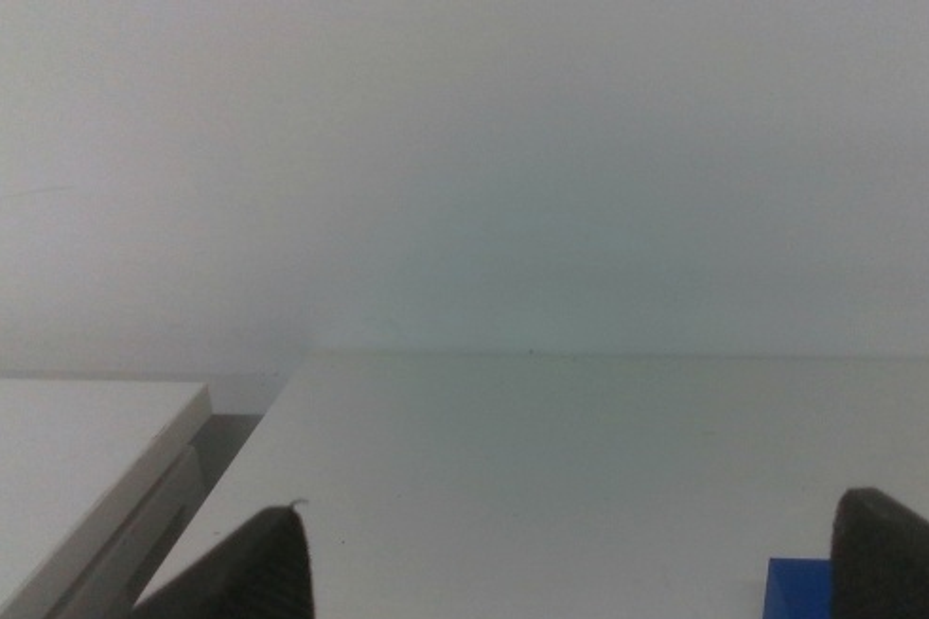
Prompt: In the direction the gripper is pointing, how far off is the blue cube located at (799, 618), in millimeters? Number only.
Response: 168

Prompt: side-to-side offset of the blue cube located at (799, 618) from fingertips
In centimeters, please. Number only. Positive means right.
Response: 9.4

